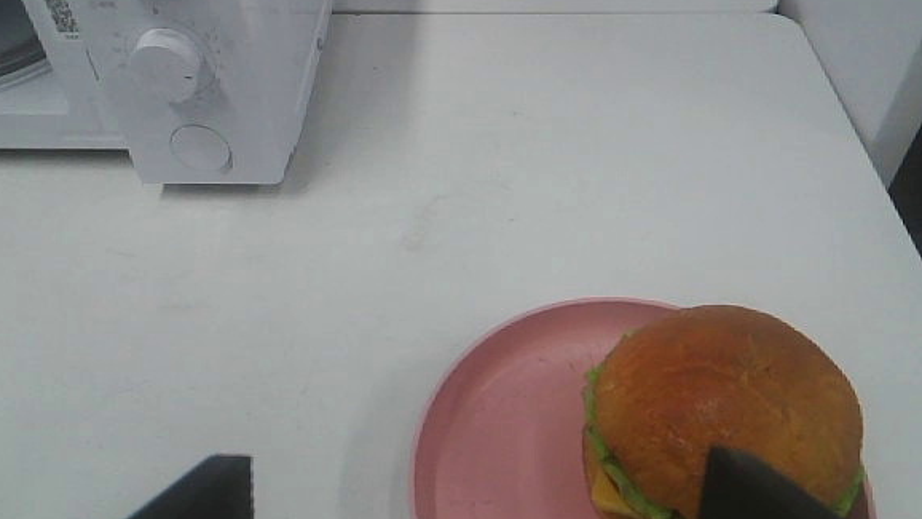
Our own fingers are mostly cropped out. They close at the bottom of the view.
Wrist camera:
What left-right shift would put the TCP in line with the pink plate located at (516, 502)? -> It's 2.4 centimeters to the right.
Depth reading at the pink plate located at (516, 502)? -> Estimated at 37.8 centimeters.
